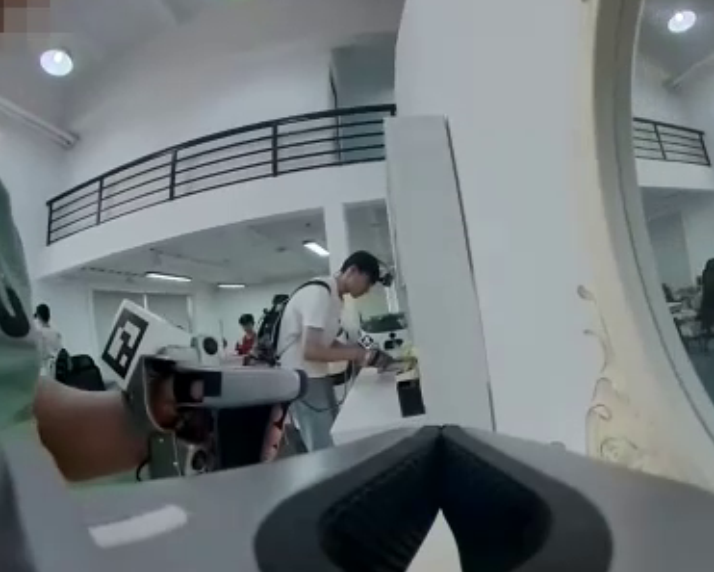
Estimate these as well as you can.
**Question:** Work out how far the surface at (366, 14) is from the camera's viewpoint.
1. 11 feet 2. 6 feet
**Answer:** 1. 11 feet

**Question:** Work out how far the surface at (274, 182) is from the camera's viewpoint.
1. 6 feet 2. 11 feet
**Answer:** 2. 11 feet

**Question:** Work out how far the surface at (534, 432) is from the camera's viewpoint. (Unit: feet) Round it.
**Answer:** 2 feet

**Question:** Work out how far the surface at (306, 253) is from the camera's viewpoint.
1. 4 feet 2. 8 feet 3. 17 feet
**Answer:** 3. 17 feet

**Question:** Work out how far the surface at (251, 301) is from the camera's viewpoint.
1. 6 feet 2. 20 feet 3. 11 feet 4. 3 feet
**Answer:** 2. 20 feet

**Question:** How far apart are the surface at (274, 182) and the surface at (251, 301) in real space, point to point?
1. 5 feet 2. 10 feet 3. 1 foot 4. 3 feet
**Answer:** 2. 10 feet

